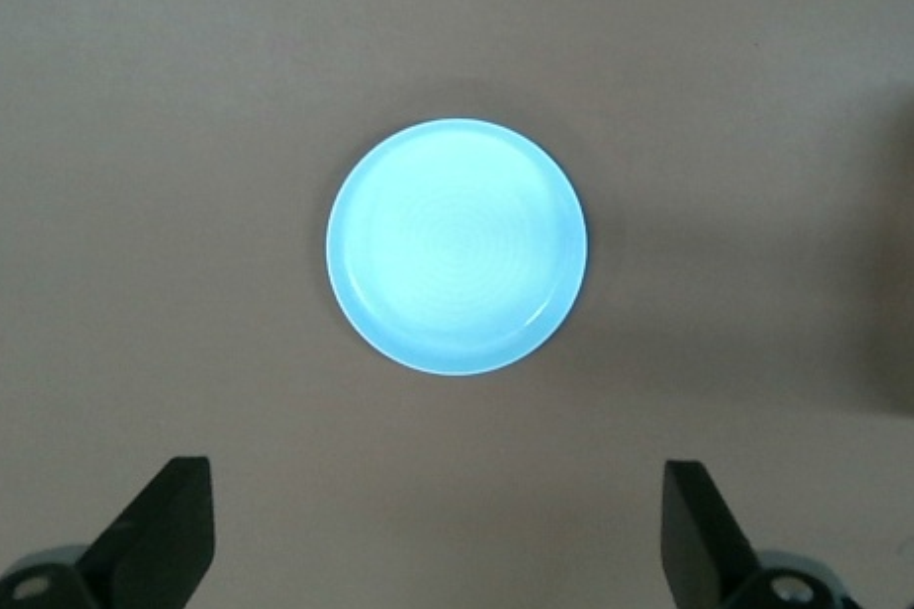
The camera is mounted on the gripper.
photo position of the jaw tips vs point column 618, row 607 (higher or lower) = higher
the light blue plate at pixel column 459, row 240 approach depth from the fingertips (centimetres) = 39.9
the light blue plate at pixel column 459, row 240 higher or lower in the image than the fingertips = higher
